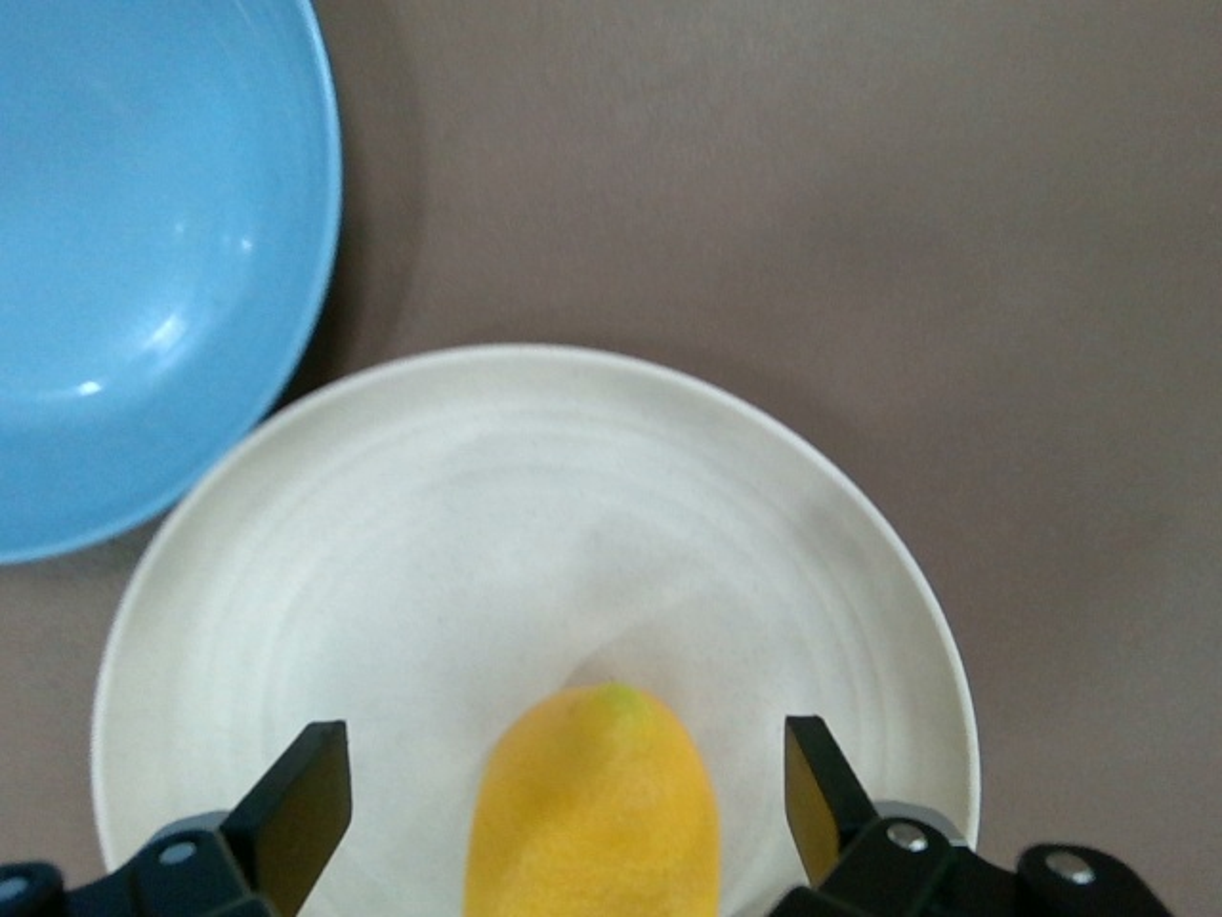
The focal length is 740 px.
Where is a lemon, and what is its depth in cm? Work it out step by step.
Pixel: (596, 810)
Endpoints: (478, 799), (715, 799)
Span in the image = 715 - 478 = 237 px
Physical span: about 5.5 cm
Distance = focal length * physical span / span in the image = 740 * 5.5 / 237 = 17.2 cm
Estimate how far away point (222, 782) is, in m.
0.20
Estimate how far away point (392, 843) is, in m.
0.21
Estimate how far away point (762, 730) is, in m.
0.20
